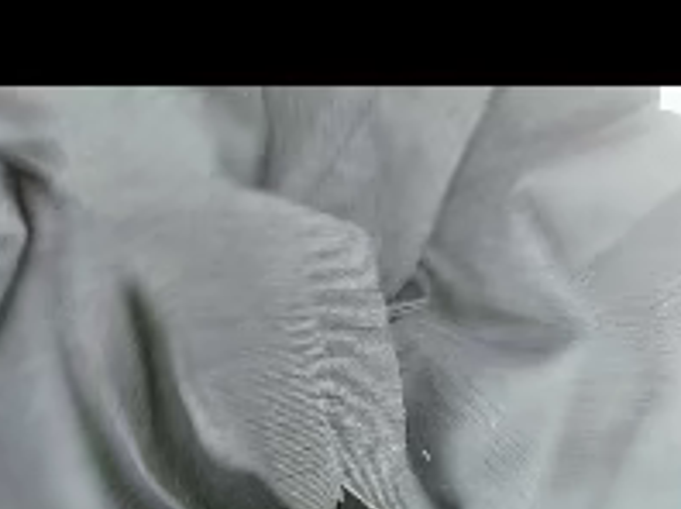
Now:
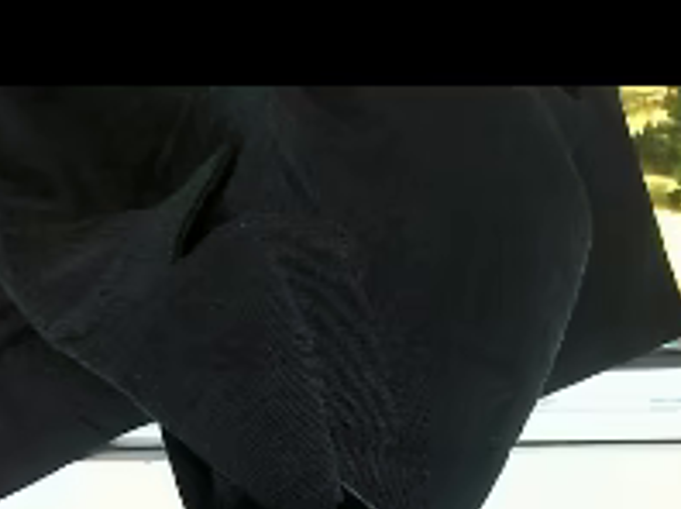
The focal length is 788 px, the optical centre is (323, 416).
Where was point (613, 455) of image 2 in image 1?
out of view
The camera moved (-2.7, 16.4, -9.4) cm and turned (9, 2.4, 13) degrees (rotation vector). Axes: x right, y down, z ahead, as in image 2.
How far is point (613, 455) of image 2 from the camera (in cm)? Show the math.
Same point in image 1: out of view, so can't triangulate
Estimated depth ≈ 41.9 cm
